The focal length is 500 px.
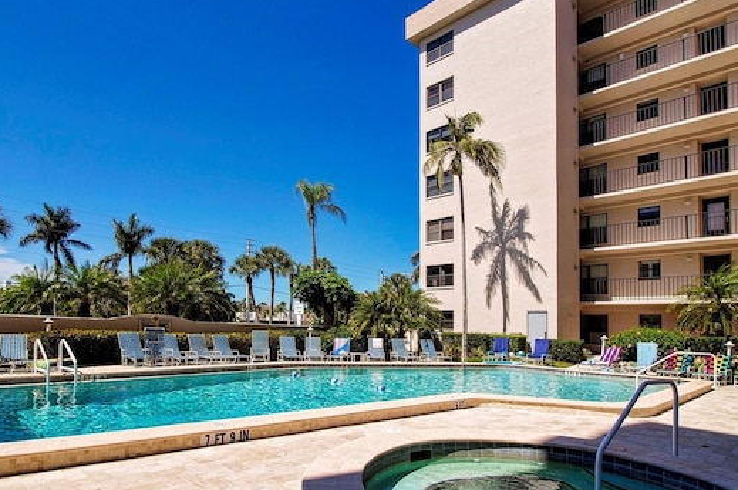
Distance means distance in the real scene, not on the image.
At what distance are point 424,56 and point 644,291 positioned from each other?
56.5 ft

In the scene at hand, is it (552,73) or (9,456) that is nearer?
(9,456)

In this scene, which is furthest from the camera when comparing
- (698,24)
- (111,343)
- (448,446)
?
(698,24)

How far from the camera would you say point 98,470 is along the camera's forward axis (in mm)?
5169

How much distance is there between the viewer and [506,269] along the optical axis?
24166 mm

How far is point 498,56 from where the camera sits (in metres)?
25.6

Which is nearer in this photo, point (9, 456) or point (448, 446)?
point (9, 456)

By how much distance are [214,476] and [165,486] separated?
51 cm

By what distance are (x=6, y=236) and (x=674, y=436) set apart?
3154 centimetres

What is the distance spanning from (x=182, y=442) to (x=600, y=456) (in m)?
4.77

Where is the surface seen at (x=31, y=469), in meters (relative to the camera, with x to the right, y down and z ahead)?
(-3.63, 2.42, 5.09)

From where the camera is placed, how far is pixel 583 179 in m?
25.6

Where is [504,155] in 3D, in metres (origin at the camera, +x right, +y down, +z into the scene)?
(6.46, -4.28, 24.33)

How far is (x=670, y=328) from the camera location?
22.4 meters

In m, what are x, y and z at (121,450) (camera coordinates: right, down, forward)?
(-2.92, 2.43, 5.64)

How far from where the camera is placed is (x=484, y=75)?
26.0m

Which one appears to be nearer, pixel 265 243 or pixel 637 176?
pixel 637 176

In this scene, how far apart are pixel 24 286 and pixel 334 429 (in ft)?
69.0

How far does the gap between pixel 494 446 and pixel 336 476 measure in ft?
9.40

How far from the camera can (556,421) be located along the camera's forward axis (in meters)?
8.49

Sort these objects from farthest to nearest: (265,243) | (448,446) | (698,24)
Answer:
(265,243)
(698,24)
(448,446)

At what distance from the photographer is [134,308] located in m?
24.3

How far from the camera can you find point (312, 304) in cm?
2913
